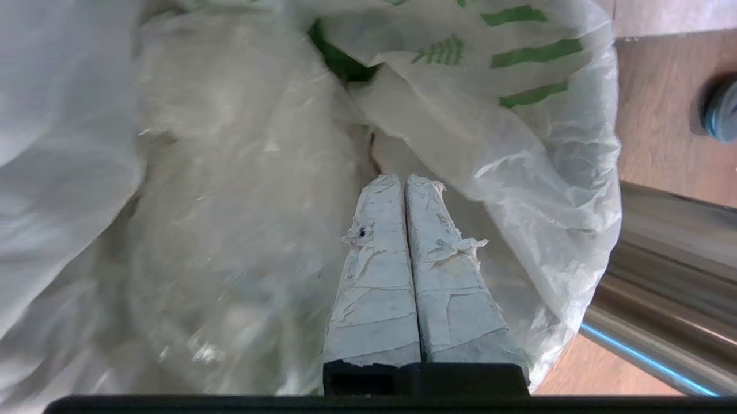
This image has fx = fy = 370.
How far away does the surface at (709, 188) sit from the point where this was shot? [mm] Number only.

771

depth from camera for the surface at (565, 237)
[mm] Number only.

140

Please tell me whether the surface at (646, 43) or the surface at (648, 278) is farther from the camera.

surface at (646, 43)

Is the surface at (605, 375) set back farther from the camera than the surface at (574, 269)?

yep

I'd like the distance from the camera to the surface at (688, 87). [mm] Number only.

649

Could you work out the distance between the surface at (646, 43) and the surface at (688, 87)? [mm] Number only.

158

